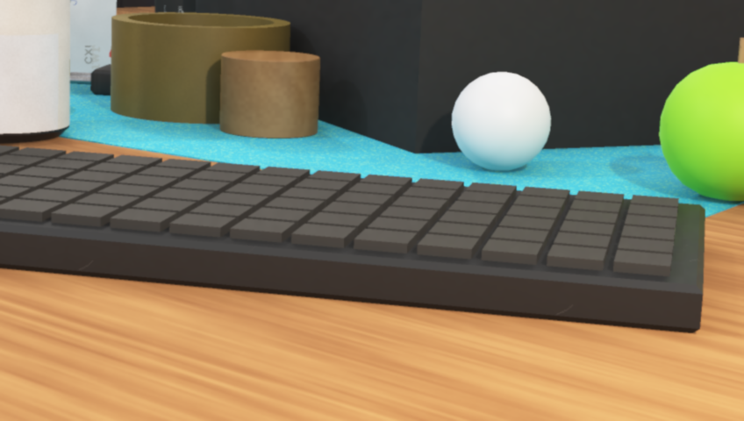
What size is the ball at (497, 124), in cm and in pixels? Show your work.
Real size ≈ 4.2 cm
Edge pixels: (470, 159), (531, 83)
Apparent size = √((531 - 470)² + (159 - 83)²) = 97 px
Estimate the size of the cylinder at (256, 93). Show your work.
Real size ≈ 4.7 cm
Edge pixels: (220, 93), (318, 95)
Apparent size = √((318 - 220)² + (95 - 93)²) = 98 px
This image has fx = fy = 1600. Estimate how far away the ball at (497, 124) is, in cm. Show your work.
Distance from the camera = focal length · real size / apparent size = 1600 · 4.2 / 97 = 69.3 cm
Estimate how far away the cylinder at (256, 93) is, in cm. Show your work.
Distance from the camera = focal length · real size / apparent size = 1600 · 4.7 / 98 = 76.7 cm
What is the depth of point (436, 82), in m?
0.733
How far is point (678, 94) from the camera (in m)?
0.641
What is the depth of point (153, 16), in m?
0.860
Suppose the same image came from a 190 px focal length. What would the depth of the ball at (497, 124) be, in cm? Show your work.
Distance from the camera = focal length · real size / apparent size = 190 · 4.2 / 97 = 8.2 cm
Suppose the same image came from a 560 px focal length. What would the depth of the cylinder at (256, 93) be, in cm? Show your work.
Distance from the camera = focal length · real size / apparent size = 560 · 4.7 / 98 = 26.9 cm
